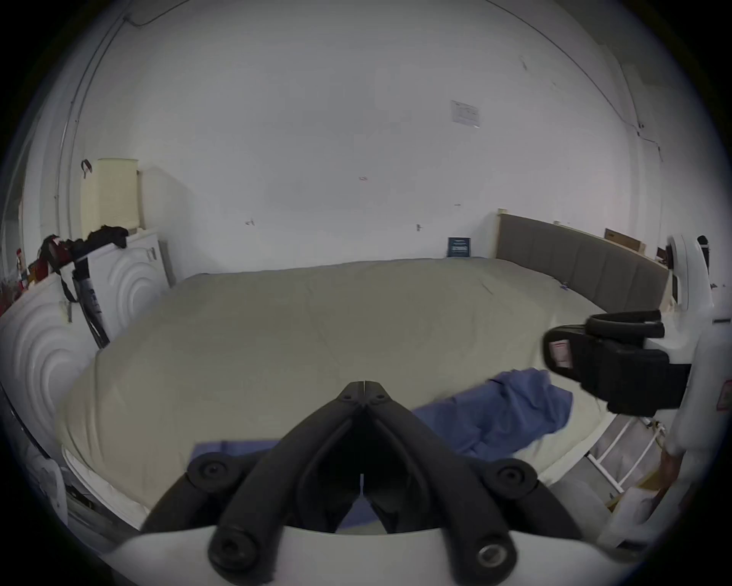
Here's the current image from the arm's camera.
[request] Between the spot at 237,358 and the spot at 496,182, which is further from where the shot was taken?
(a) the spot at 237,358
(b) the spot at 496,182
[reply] b
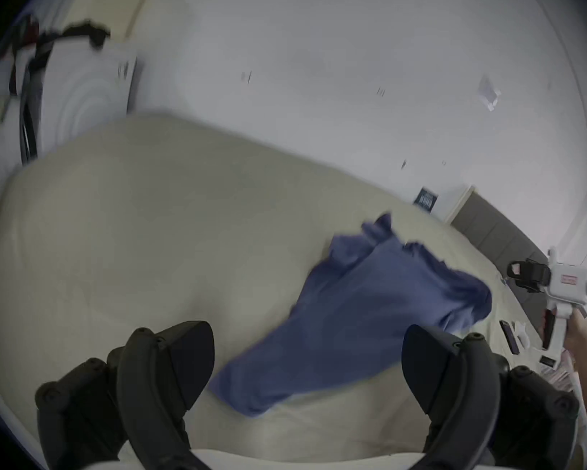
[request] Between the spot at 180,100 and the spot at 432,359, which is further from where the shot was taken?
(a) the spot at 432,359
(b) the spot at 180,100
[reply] b
